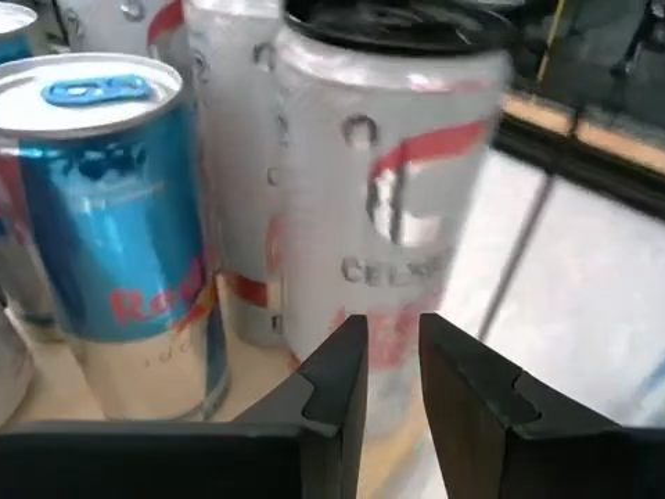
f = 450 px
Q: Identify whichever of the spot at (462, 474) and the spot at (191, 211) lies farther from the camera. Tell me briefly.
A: The spot at (191, 211) lies farther out.
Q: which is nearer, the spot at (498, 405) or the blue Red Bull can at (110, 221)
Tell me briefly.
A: The spot at (498, 405), it seems.
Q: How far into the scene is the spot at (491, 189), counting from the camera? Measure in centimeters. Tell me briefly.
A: About 44.3 centimetres from the camera.
